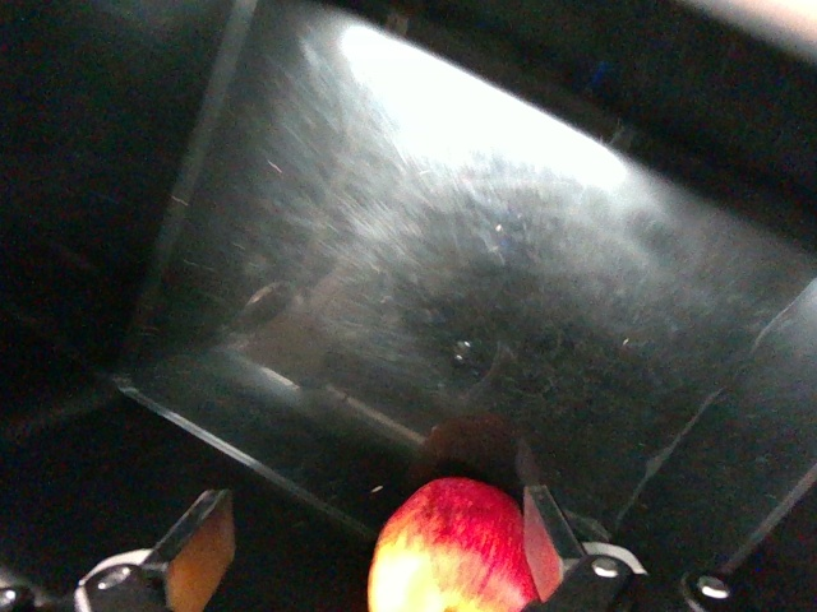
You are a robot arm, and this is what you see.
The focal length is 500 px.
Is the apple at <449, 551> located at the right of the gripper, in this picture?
Yes
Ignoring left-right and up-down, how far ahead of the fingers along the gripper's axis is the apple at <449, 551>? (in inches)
Still 0.8 inches.
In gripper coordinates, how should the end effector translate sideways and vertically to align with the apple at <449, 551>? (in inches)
It's 1.0 inches right and 1.2 inches down.
